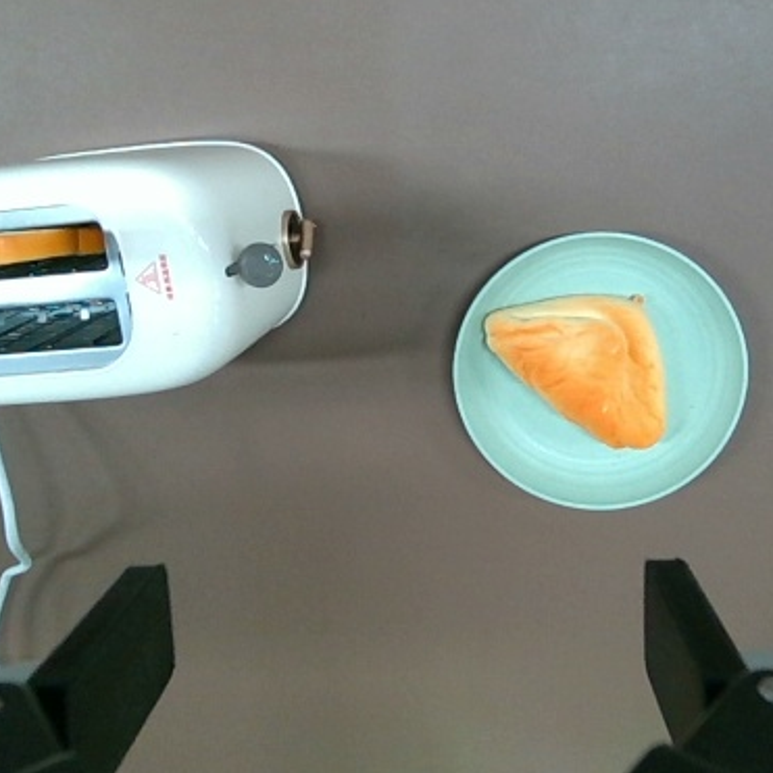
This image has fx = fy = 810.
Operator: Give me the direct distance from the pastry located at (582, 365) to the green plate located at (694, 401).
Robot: About 0.097 m
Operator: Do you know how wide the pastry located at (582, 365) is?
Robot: About 0.100 m
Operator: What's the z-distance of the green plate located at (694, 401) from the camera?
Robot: About 0.560 m
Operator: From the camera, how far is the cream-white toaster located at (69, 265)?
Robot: About 0.431 m
